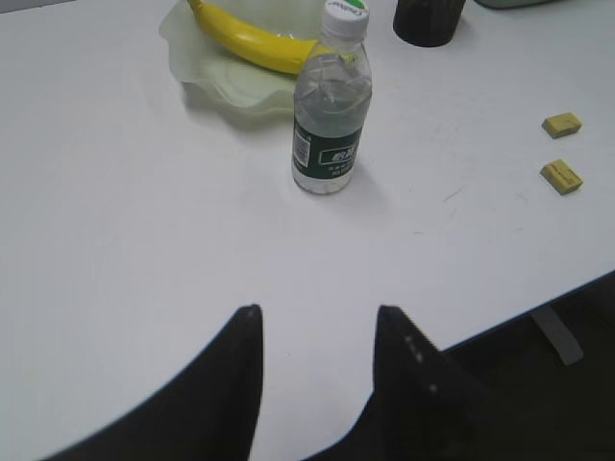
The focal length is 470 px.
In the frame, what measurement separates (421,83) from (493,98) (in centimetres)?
8.0

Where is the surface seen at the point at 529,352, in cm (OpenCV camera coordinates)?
(53.6, 33.8, 114.8)

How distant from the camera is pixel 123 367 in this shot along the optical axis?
0.33 m

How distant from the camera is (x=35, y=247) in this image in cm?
38.4

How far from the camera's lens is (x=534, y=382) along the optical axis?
3.625 ft

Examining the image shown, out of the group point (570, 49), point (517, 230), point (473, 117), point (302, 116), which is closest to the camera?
point (302, 116)

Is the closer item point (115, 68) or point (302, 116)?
point (302, 116)

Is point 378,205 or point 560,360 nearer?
point 378,205

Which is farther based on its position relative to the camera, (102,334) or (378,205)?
(378,205)

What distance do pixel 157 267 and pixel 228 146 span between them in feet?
0.47

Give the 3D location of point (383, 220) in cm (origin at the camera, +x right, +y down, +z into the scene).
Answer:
(6.8, 0.7, 41.8)

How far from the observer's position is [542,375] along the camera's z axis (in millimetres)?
1117

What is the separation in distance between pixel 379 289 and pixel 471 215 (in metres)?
0.12

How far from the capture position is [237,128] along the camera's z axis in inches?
18.76

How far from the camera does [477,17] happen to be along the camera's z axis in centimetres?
62.1

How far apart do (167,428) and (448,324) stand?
0.33 m

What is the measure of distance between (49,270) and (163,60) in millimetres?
273

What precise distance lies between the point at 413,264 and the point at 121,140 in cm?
29.8

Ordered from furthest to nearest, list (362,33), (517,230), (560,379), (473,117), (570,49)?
(560,379), (570,49), (473,117), (517,230), (362,33)

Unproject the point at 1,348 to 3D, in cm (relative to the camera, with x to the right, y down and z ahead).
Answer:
(-21.5, 9.5, 33.5)

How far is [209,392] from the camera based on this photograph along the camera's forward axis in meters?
0.08

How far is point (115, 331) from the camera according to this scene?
0.35 metres

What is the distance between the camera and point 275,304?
36.5cm
